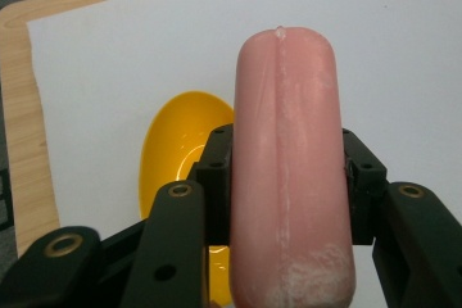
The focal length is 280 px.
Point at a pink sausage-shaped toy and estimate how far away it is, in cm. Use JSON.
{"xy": [290, 248], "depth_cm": 6.9}
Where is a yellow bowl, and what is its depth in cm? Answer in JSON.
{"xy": [196, 112], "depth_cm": 19.0}
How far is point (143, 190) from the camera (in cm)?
15.9
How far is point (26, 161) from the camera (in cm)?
22.7
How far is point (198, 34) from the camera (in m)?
0.280
